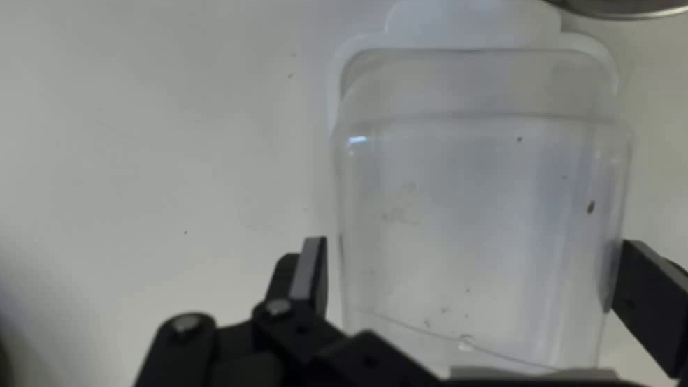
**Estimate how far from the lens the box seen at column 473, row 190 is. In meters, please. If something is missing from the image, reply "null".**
about 0.204 m

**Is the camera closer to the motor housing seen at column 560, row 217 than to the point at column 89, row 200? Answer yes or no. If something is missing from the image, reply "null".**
null

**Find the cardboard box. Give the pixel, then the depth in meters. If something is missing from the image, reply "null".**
null

